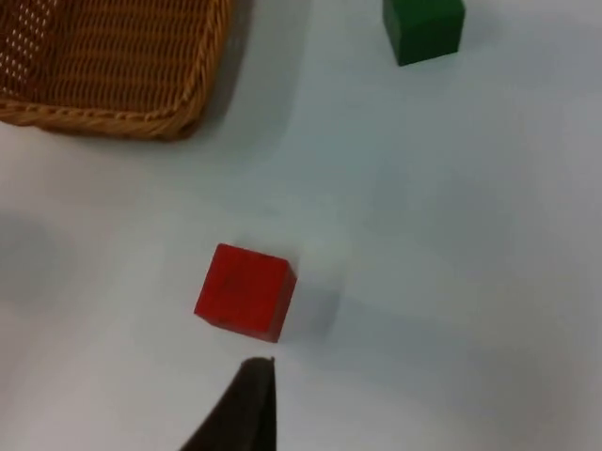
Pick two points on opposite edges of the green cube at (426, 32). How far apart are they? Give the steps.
True size: about 5.4 cm
Edges: (388, 32), (461, 32)
Size in pixels = 461 - 388 = 73 px
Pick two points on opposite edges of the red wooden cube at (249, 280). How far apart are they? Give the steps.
True size: about 5.2 cm
Edges: (234, 331), (258, 253)
Size in pixels = sqrt((258 - 234)^2 + (331 - 253)^2) = 82 px
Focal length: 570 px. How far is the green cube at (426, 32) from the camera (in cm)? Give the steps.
Distance from the camera = focal length * true size / size in pixels = 570 * 5.4 / 73 = 42.2 cm
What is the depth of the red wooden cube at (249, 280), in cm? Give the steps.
Distance from the camera = focal length * true size / size in pixels = 570 * 5.2 / 82 = 36.1 cm
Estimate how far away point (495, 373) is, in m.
0.37
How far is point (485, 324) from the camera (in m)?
0.38
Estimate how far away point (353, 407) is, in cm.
37.1
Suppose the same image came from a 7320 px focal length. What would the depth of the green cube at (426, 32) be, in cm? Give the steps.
Distance from the camera = focal length * true size / size in pixels = 7320 * 5.4 / 73 = 541.5 cm
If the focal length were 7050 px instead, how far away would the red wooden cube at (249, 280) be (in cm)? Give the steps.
Distance from the camera = focal length * true size / size in pixels = 7050 * 5.2 / 82 = 447.1 cm
